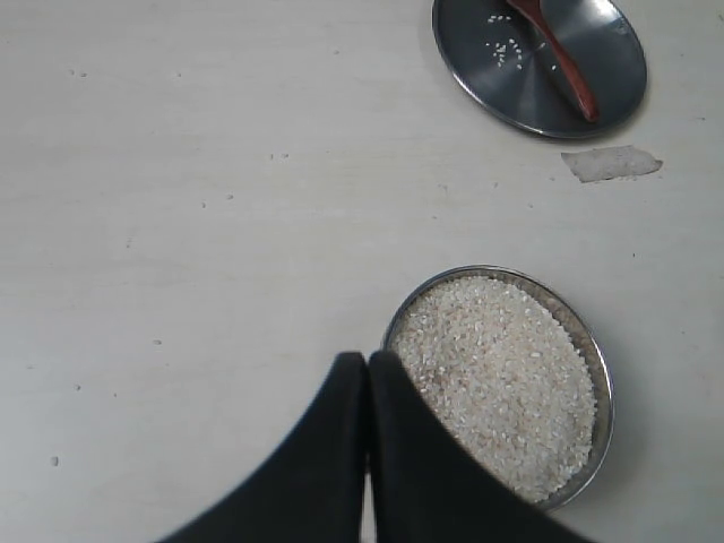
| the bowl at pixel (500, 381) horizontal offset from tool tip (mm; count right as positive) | +83 |
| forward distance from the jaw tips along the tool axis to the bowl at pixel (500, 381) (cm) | 18.5 |
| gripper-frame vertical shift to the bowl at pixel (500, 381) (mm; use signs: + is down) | +122 |
